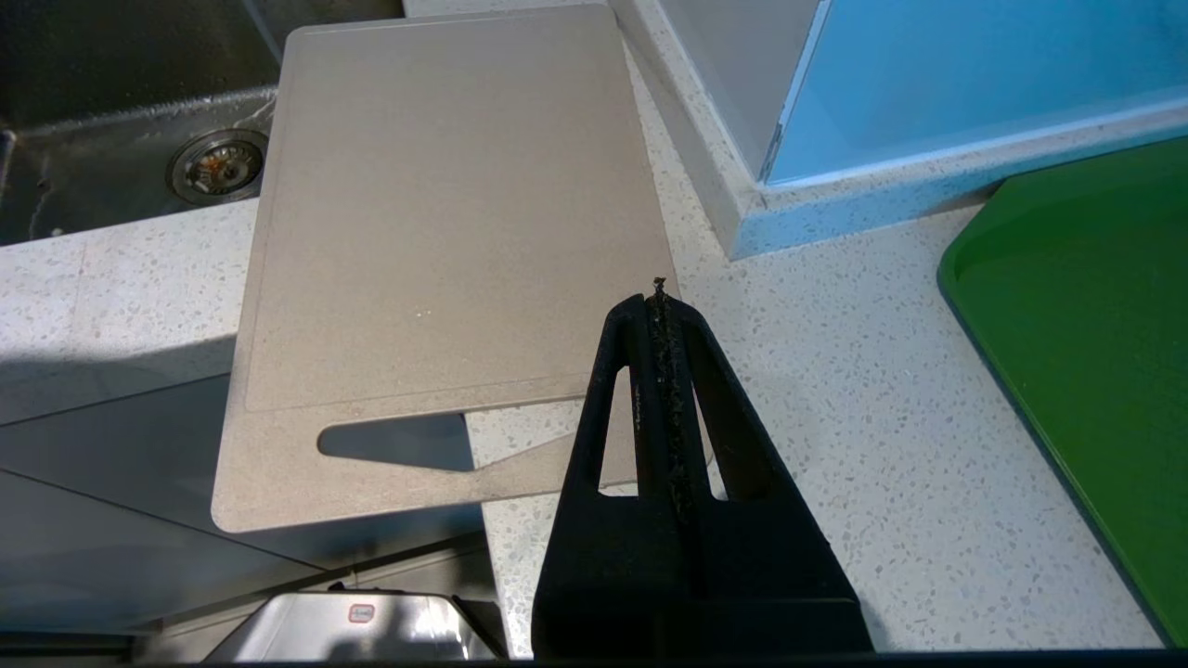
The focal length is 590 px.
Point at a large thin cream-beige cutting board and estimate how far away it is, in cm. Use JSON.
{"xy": [446, 212], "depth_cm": 36.5}
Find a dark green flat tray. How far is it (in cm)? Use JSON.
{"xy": [1078, 324], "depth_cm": 32.5}
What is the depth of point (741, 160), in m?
0.321
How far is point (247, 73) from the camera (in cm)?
68.9
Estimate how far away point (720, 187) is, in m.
0.328
